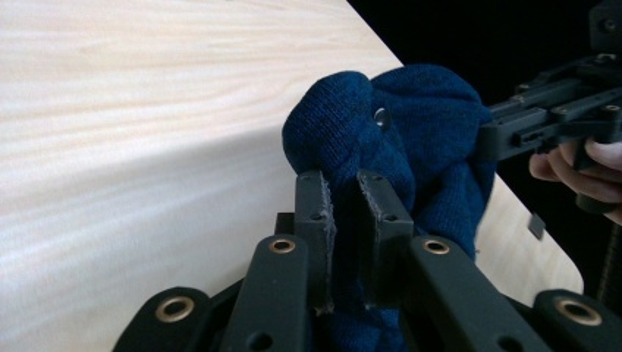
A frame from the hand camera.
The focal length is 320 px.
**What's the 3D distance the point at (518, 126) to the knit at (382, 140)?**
about 0.102 m

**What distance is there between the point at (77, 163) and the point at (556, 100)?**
about 0.299 m

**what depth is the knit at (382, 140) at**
about 0.135 m

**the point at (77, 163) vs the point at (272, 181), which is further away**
the point at (272, 181)

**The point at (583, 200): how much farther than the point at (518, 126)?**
about 0.064 m

